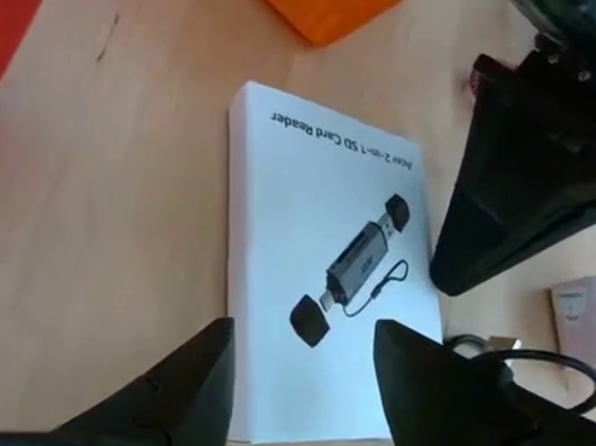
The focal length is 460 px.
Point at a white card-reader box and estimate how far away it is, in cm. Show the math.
Location: (330, 262)
Edges: (330, 109), (337, 440)
Span in the image = √((337 − 330)² + (440 − 109)²) = 331 px
Actual span ≈ 11.8 cm
Depth = focal length × actual span ÷ span in the image = 460 × 11.8 ÷ 331 = 16.4 cm
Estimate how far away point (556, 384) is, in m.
0.226
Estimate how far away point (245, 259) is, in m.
0.141
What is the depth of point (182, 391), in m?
0.070
